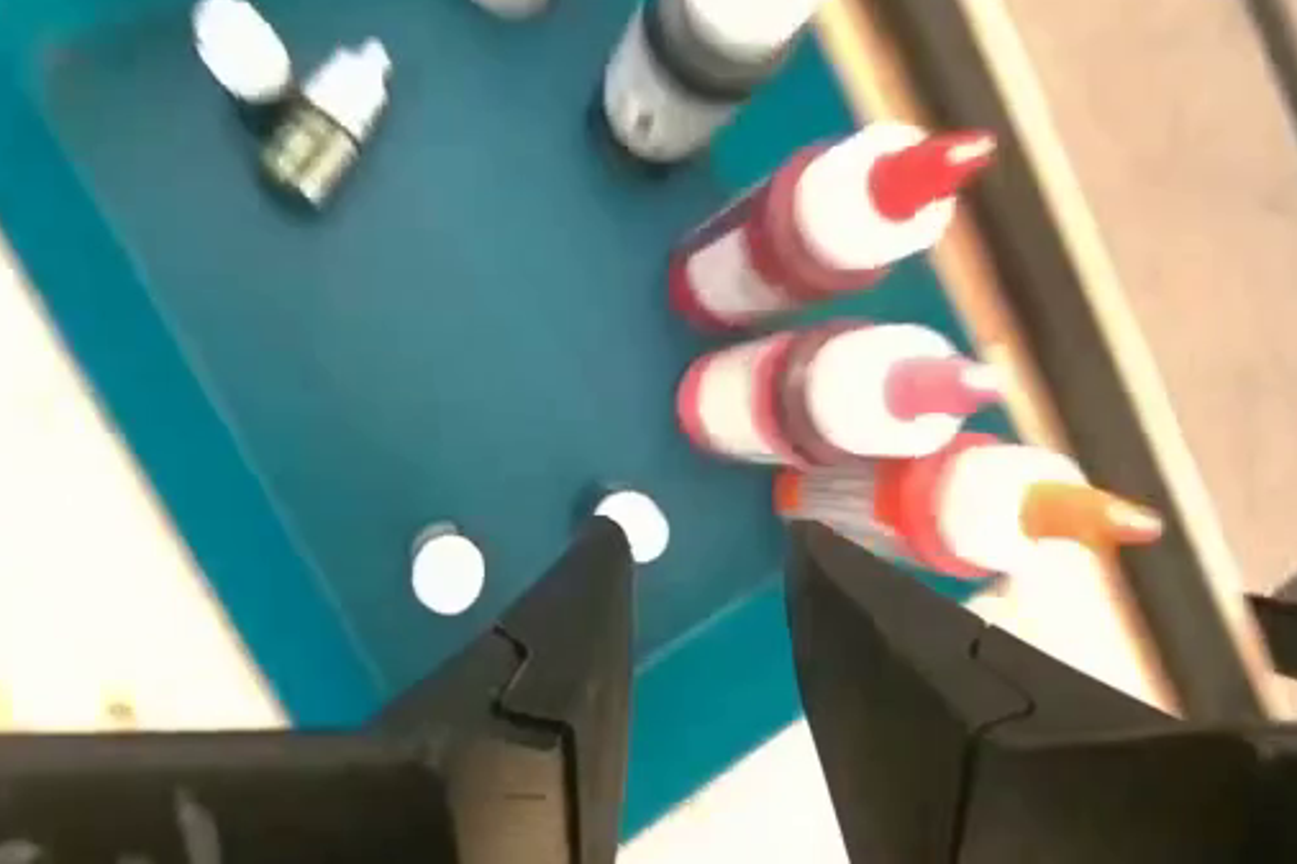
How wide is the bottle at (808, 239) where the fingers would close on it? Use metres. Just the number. 0.033
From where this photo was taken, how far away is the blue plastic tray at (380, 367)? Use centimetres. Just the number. 24.0
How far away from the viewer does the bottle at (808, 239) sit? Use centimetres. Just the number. 18.4
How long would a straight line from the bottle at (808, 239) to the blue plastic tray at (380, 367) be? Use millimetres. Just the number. 127
